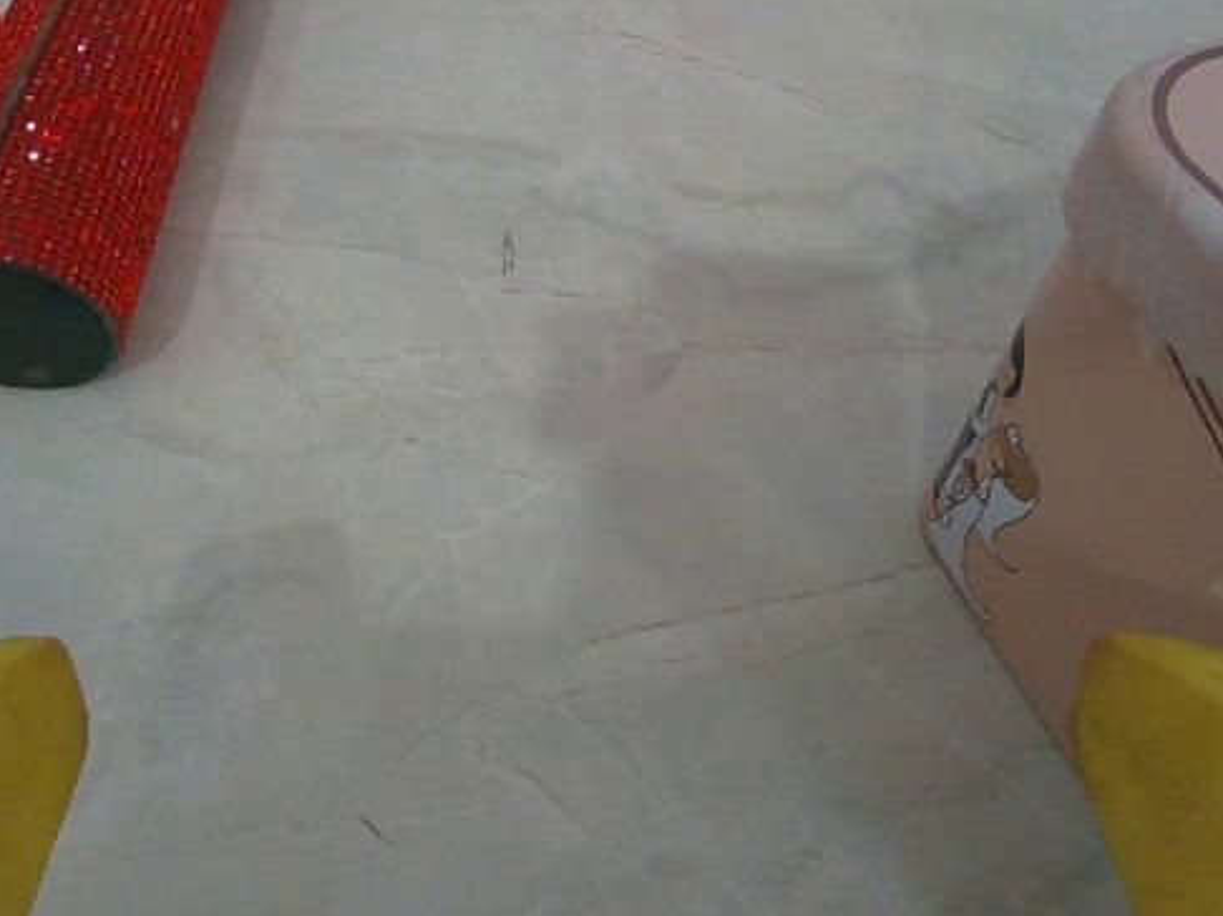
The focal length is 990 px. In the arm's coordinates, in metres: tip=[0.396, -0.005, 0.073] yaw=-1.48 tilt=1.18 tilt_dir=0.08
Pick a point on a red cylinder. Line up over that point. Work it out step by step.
Red cylinder: pixel (91, 41)
Going straight down, the gripper lands at: (568, 845)
Gap right in the picture ~ -0.091 m
Gap up in the picture ~ 0.128 m
Picture right, in the arm's axes = (cos(yaw), sin(yaw)) = (cos(-1.48), sin(-1.48)) = (0.091, -0.996)
Picture up, in the arm's axes = (-sin(yaw), cos(yaw)) = (0.996, 0.091)
Move = gap right * picture right + gap up * picture up = -0.091 * (0.091, -0.996) + 0.128 * (0.996, 0.091) = (0.119, 0.102) m
Target = tip + move = (0.396, -0.005) + (0.119, 0.102) = (0.515, 0.097) m
Length of the move = sqrt(0.119**2 + 0.102**2) = 0.157 m
Lined up before moving (within 0.02 m)? 0.157 >= 0.02, so no
